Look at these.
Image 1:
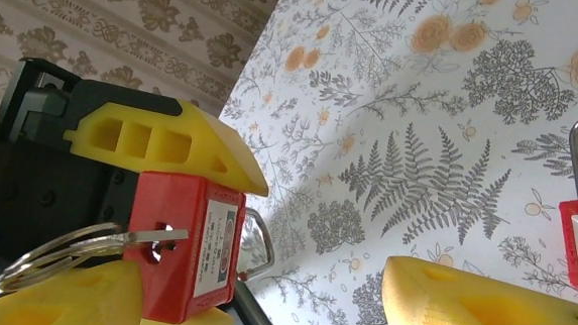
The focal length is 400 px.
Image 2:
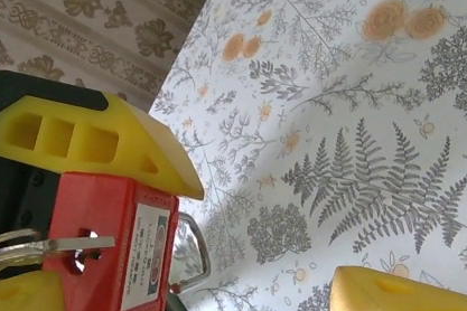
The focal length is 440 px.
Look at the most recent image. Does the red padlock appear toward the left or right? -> Left.
